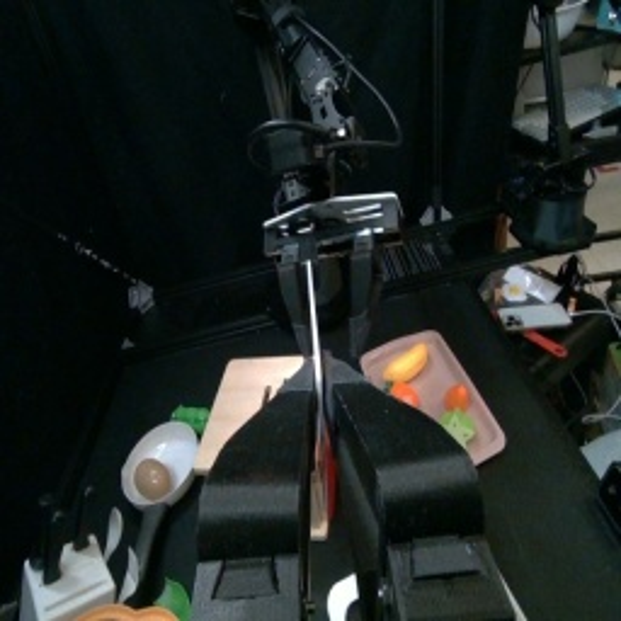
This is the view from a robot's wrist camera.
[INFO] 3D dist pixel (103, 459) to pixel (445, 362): 60.8 cm
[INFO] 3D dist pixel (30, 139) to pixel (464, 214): 93.5 cm
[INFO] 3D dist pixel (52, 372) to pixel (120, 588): 34.4 cm
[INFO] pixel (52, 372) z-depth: 63.2 cm
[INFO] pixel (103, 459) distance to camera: 65.5 cm
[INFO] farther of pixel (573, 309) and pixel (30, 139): pixel (573, 309)
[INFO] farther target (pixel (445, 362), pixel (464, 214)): pixel (464, 214)
